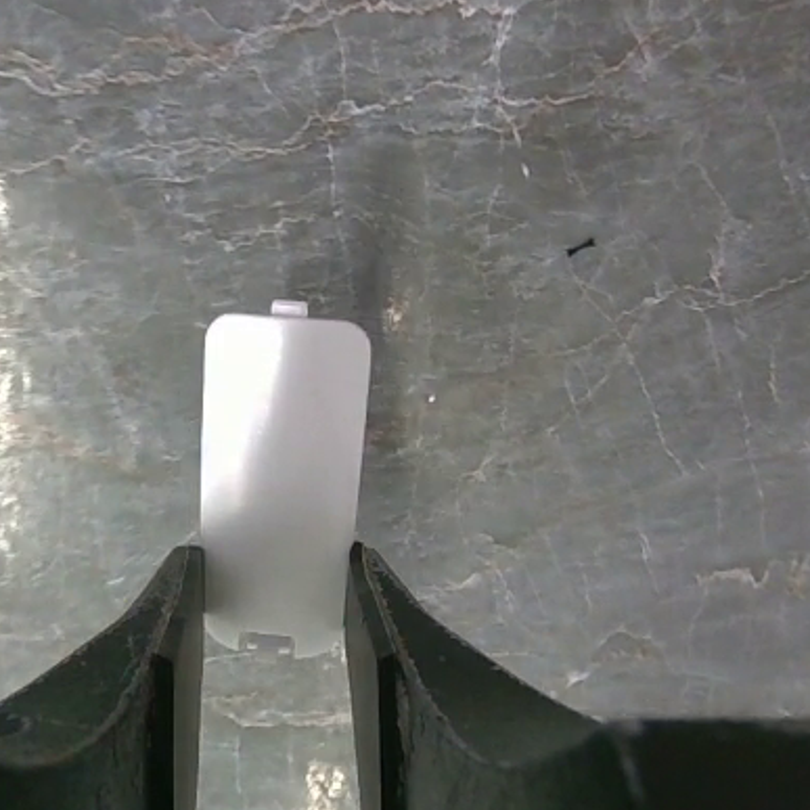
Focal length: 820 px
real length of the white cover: 61 mm
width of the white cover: 28 mm
